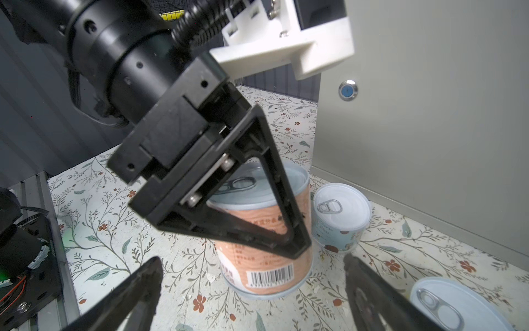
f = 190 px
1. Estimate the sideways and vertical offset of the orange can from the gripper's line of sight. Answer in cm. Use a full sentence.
The gripper is lined up with the orange can once it moves 1 cm right and 2 cm down.
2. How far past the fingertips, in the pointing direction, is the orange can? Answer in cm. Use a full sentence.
The approach-axis offset between the TCP and the orange can is 1 cm.
